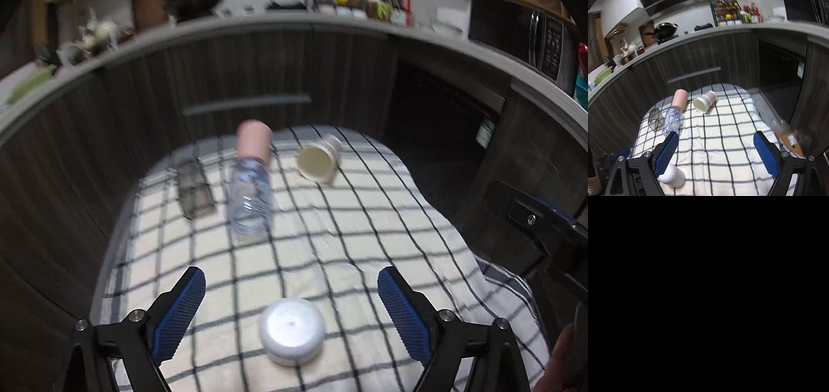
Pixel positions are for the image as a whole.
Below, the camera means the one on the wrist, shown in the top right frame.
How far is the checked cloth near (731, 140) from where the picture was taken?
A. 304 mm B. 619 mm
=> A
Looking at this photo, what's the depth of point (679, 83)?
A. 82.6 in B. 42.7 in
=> B
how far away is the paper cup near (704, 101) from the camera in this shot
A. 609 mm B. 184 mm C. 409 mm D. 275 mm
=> C
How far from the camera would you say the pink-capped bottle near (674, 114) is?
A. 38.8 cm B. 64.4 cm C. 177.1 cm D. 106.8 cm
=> A
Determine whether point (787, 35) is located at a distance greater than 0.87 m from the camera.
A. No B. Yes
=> A
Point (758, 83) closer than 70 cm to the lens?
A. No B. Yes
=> A
